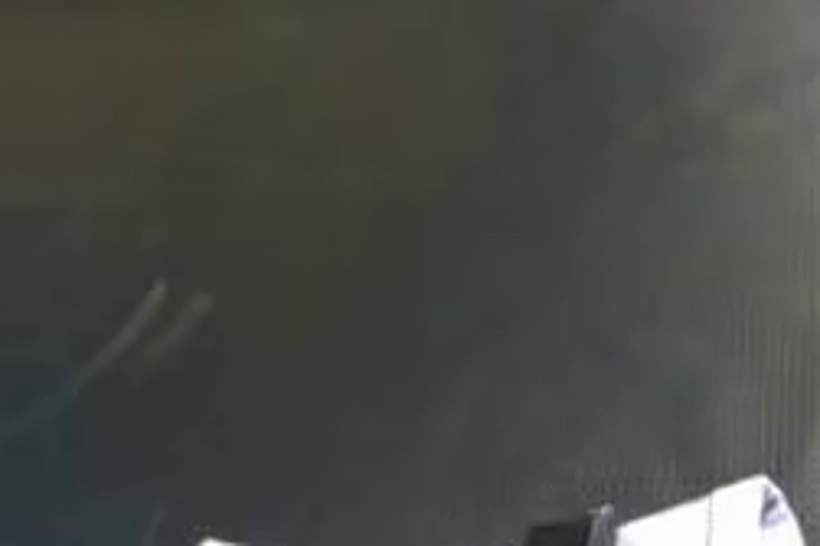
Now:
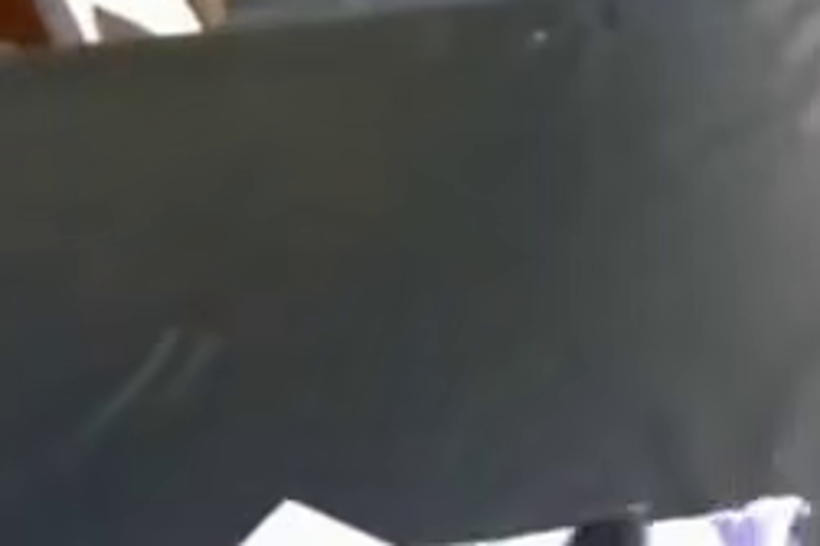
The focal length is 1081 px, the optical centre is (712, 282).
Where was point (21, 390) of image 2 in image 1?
[1, 338]
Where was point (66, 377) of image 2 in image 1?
[49, 326]
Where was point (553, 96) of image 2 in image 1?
[577, 38]
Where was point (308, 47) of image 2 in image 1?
out of view
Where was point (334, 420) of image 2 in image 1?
[327, 386]
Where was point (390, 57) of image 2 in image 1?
out of view
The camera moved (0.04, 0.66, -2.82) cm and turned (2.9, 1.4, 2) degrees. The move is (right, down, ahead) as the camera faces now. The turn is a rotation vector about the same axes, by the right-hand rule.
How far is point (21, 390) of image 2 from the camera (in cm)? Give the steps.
Match in image 1: (1, 338)
Lens distortion: too large to triangulate
Depth by eye ≈ 35.1 cm
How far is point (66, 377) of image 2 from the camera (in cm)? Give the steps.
Match in image 1: (49, 326)
Lens distortion: small
Corrected for the turn = (49, 326) rotated by (-2.9, -1.4, -2) degrees = (12, 406)
Disparity in x = 12 - 66 = -54 px
Pixels from centre = 12 - 712 = -700 px
Depth = (focal length * move right - pixels from centre * move ahead) / disparity = (1081 * 0.04 - (-700) * (-2.82)) / (-54) = (43.24 - 1974) / (-54) = -1930.76 / (-54) = 35.8 cm
